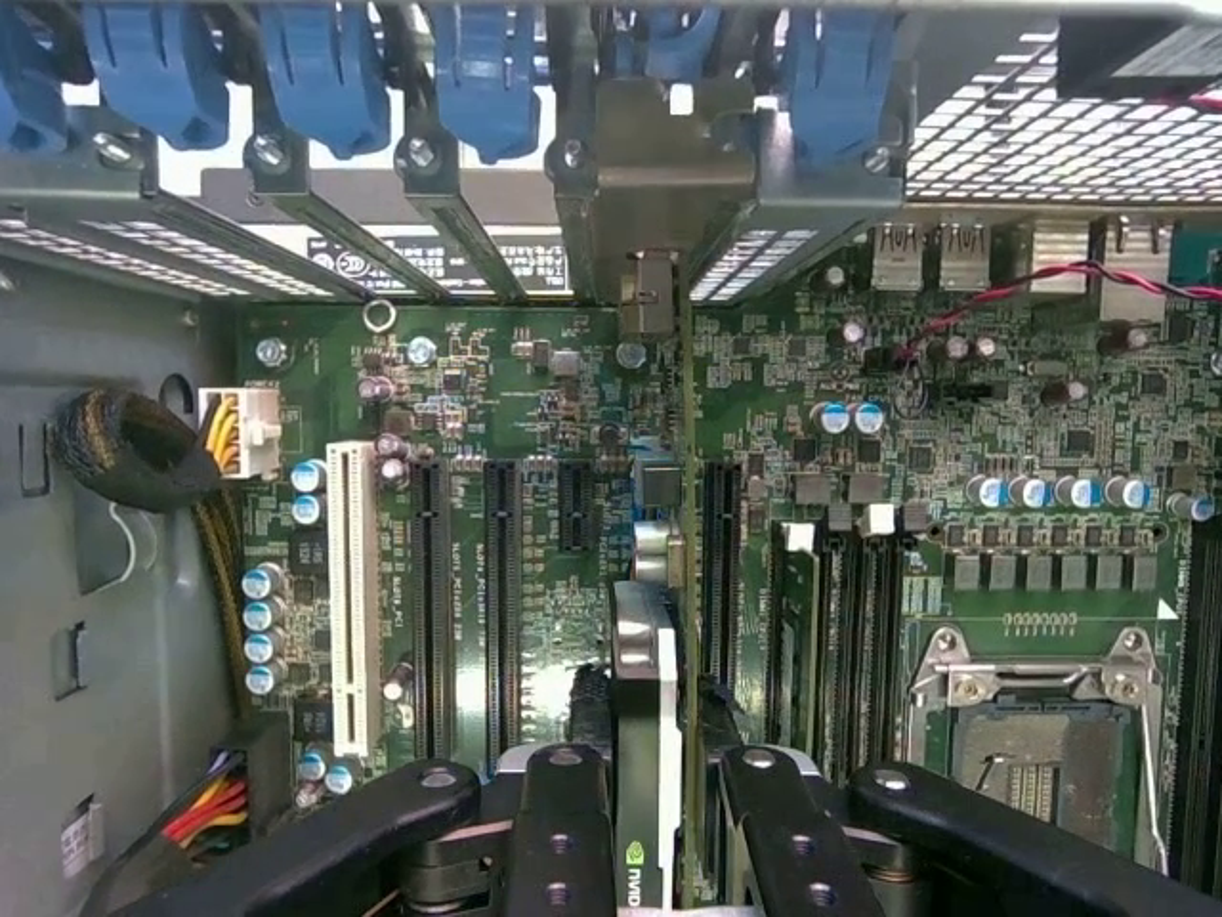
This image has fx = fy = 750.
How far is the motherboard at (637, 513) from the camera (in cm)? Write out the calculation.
Actual size ≈ 26.3 cm
Opposite edges: (283, 475), (1189, 573)
Apparent size = sqrt((1189 - 283)^2 + (573 - 475)^2) = 911 px
Depth = focal length * actual size / apparent size = 750 * 26.3 / 911 = 21.7 cm
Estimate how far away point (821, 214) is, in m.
0.106
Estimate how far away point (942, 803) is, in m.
0.096
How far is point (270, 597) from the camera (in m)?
0.209
